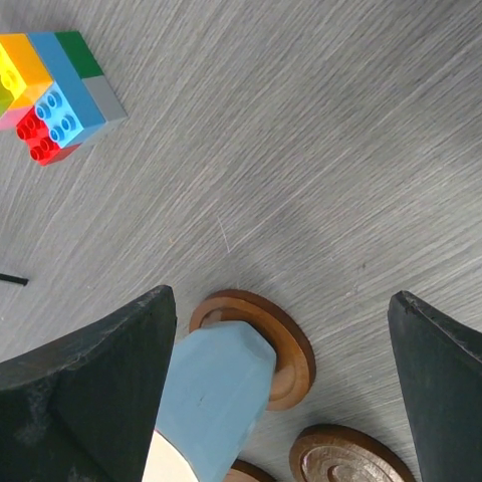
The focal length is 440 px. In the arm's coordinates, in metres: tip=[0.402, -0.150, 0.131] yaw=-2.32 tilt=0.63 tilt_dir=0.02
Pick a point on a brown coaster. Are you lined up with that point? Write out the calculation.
Brown coaster: at (334, 454)
Going straight down, the gripper lands at: (379, 199)
Gap right in the picture: about -0.017 m
Gap up in the picture: about -0.217 m
Picture right, in the arm's axes = (cos(yaw), sin(yaw)) = (cos(-2.32), sin(-2.32)) = (-0.681, -0.732)
Picture up, in the arm's axes = (-sin(yaw), cos(yaw)) = (0.732, -0.681)
Move = gap right * picture right + gap up * picture up = -0.017 * (-0.681, -0.732) + (-0.217) * (0.732, -0.681) = (-0.147, 0.160) m
Target = tip + move = (0.402, -0.150) + (-0.147, 0.160) = (0.255, 0.010) m
Distance to move = sqrt((-0.147)^2 + 0.160^2) = 0.217 m
Lined up (within 0.02 m)? 0.217 >= 0.02, so no
